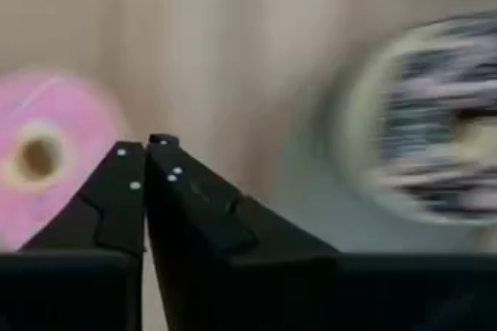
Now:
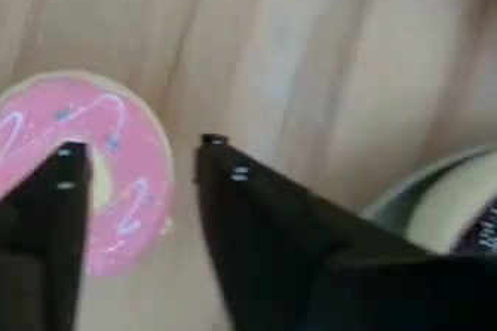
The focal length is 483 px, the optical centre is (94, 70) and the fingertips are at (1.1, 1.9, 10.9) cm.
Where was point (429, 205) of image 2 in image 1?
[356, 101]
